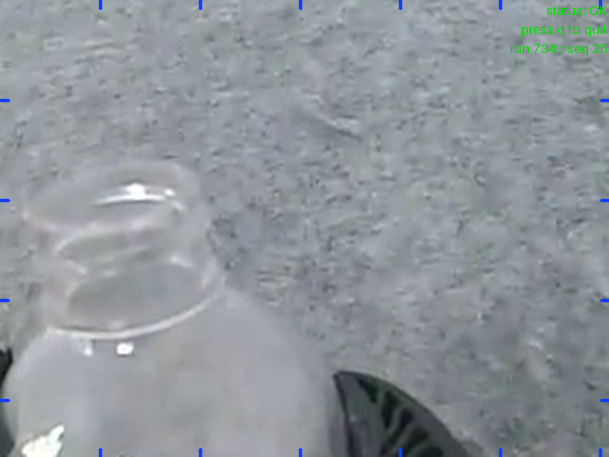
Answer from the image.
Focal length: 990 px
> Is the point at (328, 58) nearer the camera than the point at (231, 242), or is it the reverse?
point at (231, 242)
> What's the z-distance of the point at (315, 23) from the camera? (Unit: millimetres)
367
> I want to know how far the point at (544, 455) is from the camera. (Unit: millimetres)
251
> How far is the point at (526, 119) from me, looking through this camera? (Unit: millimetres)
321
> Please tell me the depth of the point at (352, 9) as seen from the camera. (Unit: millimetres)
369
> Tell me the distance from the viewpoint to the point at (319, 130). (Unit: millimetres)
332
